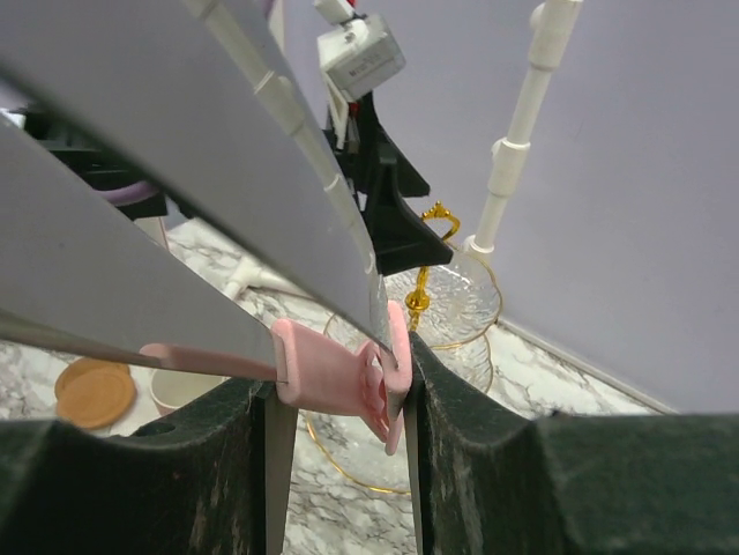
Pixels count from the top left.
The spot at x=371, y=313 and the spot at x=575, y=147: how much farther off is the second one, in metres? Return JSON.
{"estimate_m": 0.46}
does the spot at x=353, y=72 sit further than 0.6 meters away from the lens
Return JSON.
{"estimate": false}
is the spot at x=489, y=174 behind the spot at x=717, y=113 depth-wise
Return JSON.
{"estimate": true}
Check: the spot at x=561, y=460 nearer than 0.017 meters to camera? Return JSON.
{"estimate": false}
